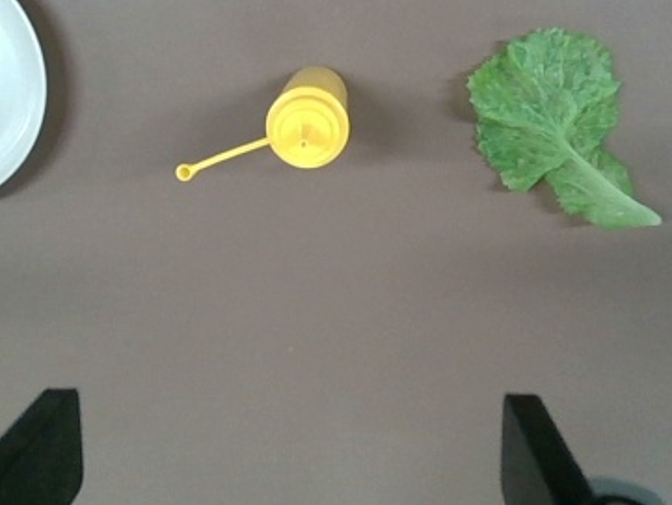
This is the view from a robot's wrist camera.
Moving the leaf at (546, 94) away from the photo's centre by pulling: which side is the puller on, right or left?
right
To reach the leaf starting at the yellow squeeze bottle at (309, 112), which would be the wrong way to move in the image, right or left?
left
